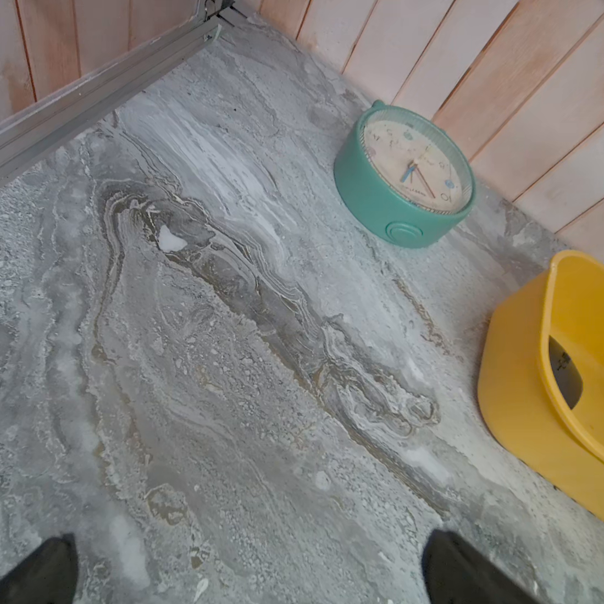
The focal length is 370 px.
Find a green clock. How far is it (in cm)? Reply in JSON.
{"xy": [404, 179], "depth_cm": 31.1}
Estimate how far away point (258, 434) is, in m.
0.221
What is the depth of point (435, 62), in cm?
39.9
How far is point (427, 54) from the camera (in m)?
0.398
